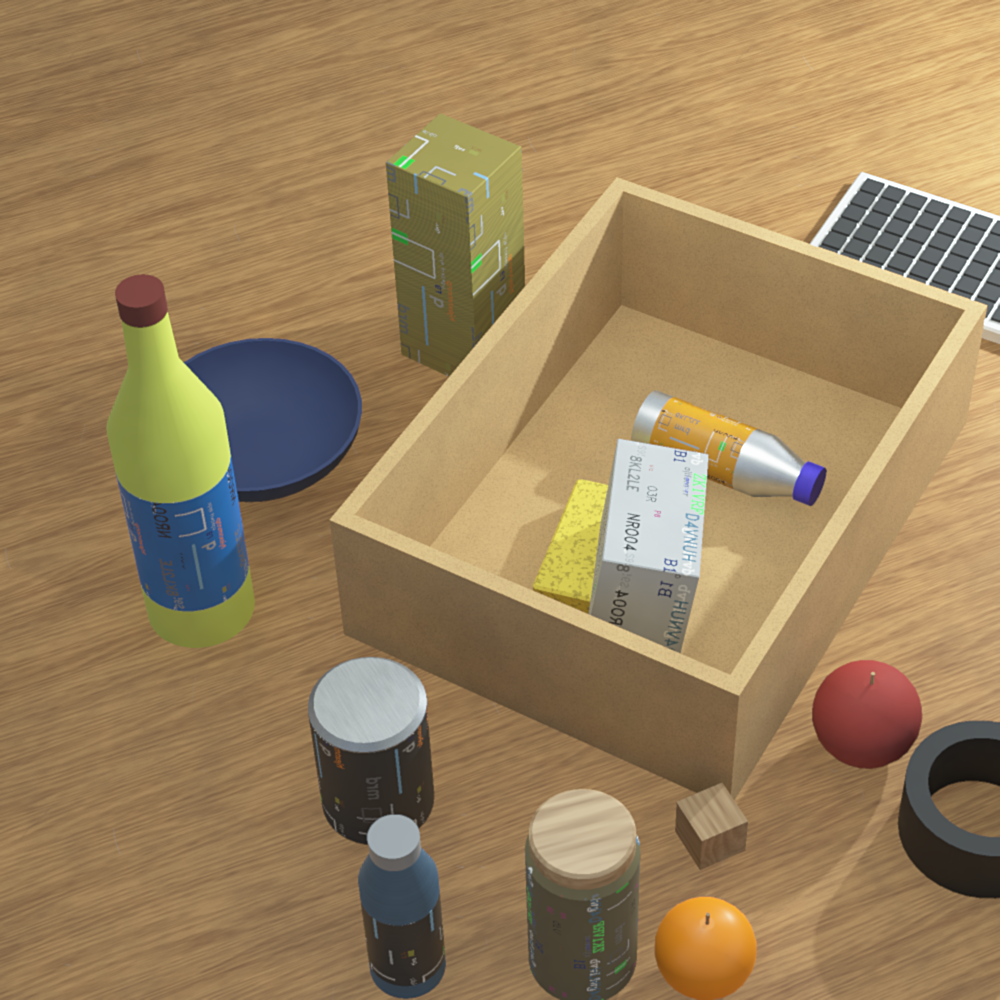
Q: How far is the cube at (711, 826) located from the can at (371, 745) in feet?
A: 0.7 ft
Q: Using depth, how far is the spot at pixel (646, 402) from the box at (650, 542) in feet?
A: 0.7 ft
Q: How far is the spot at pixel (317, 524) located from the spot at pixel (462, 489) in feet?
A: 0.4 ft
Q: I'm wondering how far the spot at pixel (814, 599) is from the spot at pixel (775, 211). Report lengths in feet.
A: 1.7 ft
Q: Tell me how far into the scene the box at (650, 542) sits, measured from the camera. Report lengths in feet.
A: 4.8 ft
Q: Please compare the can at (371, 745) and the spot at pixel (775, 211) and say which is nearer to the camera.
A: the can at (371, 745)
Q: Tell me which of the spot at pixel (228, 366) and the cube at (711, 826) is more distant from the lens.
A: the spot at pixel (228, 366)
